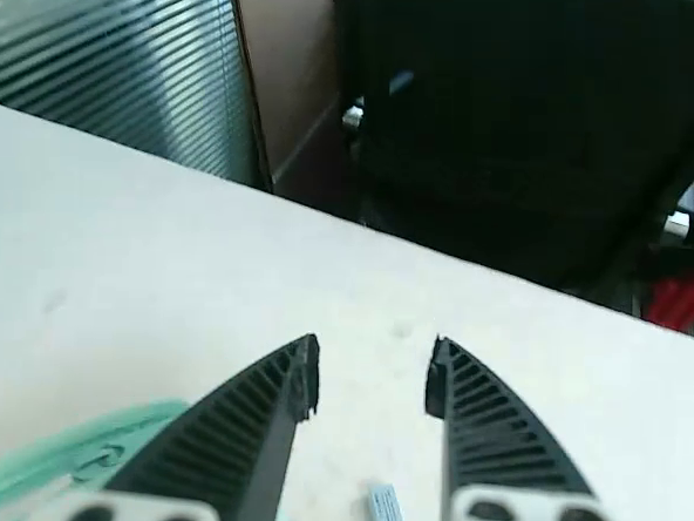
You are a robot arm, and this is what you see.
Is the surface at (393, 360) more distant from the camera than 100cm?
No
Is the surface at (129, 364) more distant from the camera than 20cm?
Yes
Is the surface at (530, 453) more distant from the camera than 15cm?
No
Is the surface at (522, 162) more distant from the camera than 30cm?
Yes
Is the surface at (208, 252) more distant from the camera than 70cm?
No
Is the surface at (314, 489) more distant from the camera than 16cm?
Yes
